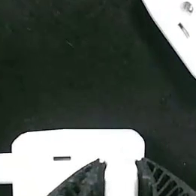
camera range to the white outlet block at (69, 151) (millimeters) ... 131
est. distance the small white plug at (121, 188) to the white outlet block at (69, 151) (millimeters) ... 25
the small white plug at (121, 188) camera distance (millimeters) ... 121
point (39, 70) depth value (millimeters) ... 143
lens-to-point (63, 96) distance (millimeters) ... 142
point (47, 81) distance to camera (millimeters) ... 142
